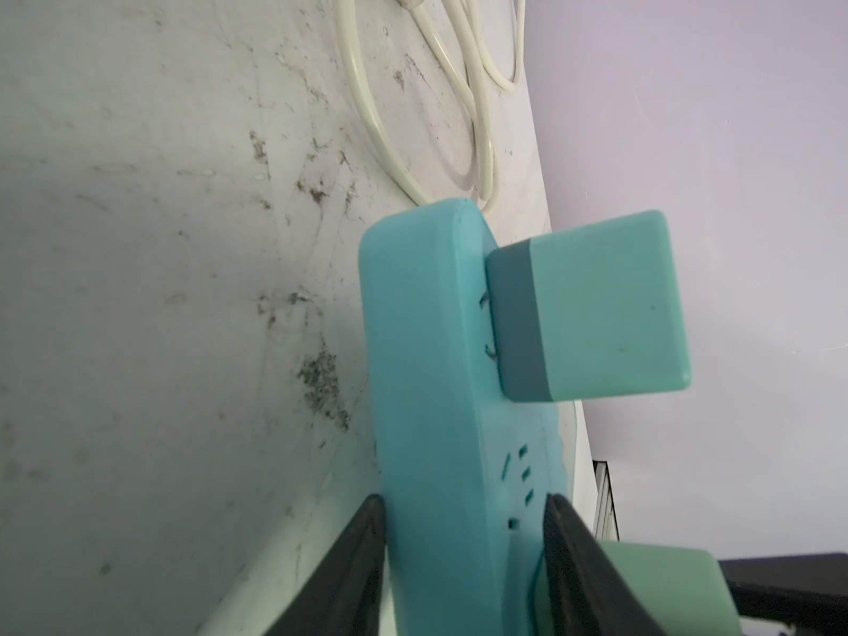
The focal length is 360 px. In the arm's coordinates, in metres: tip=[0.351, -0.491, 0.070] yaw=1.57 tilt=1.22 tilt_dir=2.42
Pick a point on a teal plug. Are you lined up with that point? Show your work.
Teal plug: at (593, 302)
Going straight down, the gripper lands at: (468, 520)
Offset right in the picture ≈ -0.009 m, ignoring height (the point only appears right of the landing spot because of the viewpoint)
Offset up in the picture ≈ 0.047 m
Picture right, in the arm's axes = (cos(yaw), sin(yaw)) = (cos(1.57), sin(1.57)) = (0.001, 1.000)
Picture up, in the arm's axes = (-sin(yaw), cos(yaw)) = (-1.000, 0.001)
Move = offset right · picture right + offset up · picture up = -0.009 · (0.001, 1.000) + 0.047 · (-1.000, 0.001) = (-0.047, -0.009) m
New position = tip + move = (0.351, -0.491) + (-0.047, -0.009) = (0.304, -0.500) m
Distance to move = √((-0.047)² + (-0.009)²) = 0.048 m
Lined up (within 0.02 m)? 0.048 ≥ 0.02, so no
